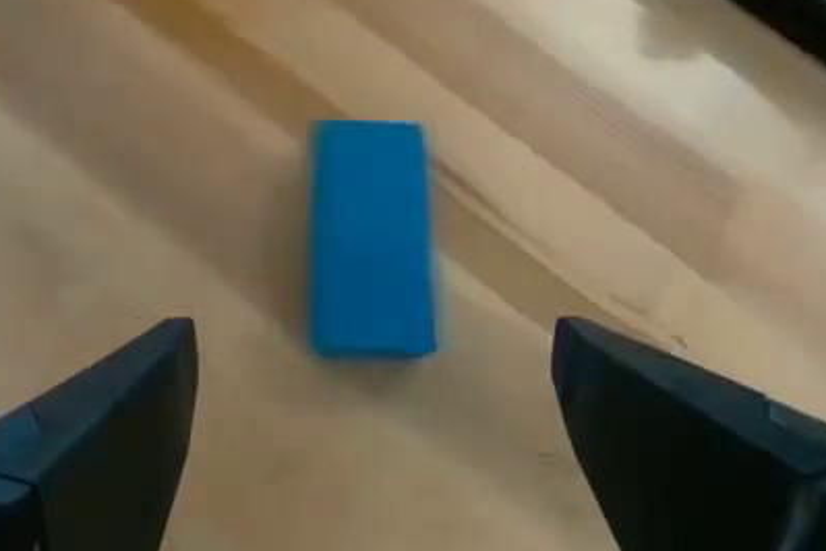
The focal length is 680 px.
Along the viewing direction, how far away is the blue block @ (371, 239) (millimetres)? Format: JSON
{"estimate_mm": 167}

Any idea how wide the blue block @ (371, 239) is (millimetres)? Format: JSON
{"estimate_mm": 31}

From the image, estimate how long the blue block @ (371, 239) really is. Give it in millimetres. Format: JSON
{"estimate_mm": 61}

